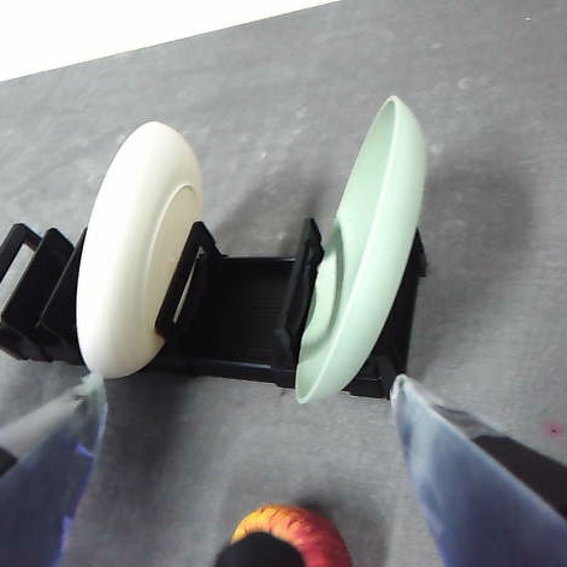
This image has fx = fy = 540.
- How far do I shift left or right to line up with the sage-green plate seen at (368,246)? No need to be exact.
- right: 2 inches
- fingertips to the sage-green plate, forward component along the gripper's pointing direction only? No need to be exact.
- 5 inches
